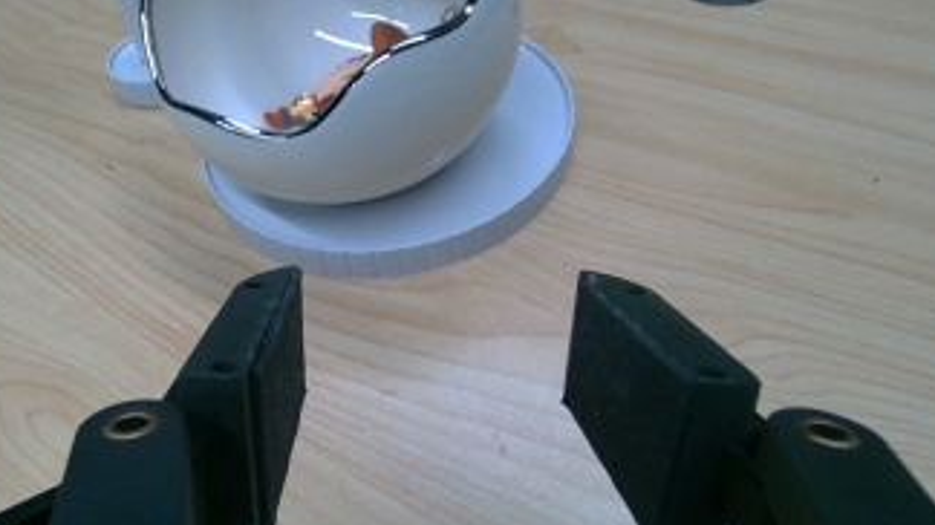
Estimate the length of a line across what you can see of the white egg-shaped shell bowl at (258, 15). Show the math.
Physical span: about 12.3 cm
Edge pixels: (154, 77), (506, 77)
Span in the image = 506 - 154 = 352 px
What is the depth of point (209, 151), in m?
0.215
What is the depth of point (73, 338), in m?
0.247
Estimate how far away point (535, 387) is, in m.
0.209
